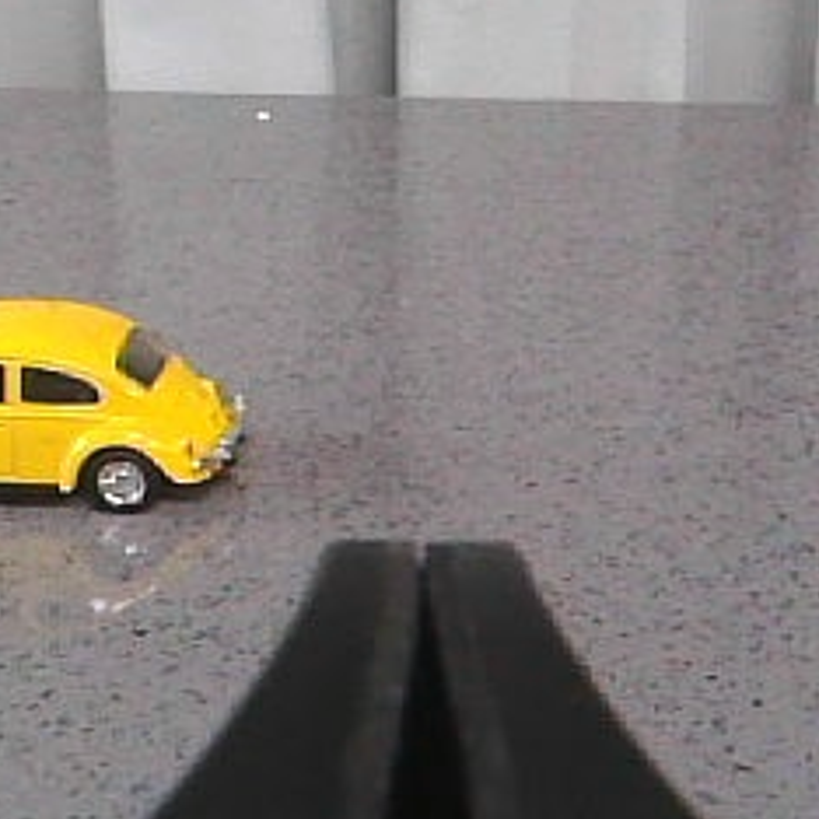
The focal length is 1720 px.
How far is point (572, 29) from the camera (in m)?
0.740
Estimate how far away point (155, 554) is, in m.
0.390
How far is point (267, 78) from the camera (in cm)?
75.9
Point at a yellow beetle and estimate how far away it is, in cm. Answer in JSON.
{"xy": [36, 393], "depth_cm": 40.4}
